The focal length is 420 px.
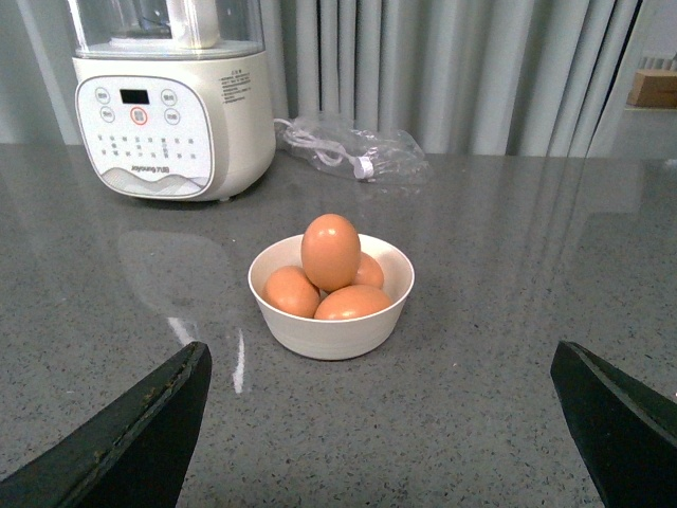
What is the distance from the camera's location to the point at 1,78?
2.318 feet

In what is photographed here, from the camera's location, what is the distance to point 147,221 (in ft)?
1.559

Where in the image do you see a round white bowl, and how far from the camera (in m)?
(333, 329), 0.258 m

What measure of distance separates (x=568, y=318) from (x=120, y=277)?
1.256 feet

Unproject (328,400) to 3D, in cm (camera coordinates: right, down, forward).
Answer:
(-0.7, 8.7, 26.0)

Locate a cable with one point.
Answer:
(364, 169)

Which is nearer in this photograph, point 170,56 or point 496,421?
point 496,421

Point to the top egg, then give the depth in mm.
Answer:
(331, 251), 279 mm

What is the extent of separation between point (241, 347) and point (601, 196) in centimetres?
50.6

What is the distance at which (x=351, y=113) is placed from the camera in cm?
69.1

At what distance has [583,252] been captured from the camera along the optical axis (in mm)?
420

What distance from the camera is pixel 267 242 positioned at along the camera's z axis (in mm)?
435

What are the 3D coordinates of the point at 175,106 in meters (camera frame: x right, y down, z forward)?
(-0.167, -0.155, 0.425)

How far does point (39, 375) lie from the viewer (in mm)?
276

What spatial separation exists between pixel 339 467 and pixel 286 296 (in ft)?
0.375

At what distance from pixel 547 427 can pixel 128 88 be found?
0.464 metres

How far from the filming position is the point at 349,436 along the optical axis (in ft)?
0.782

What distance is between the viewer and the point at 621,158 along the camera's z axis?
0.684m

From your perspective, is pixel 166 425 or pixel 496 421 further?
pixel 496 421

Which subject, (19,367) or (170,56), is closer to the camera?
(19,367)
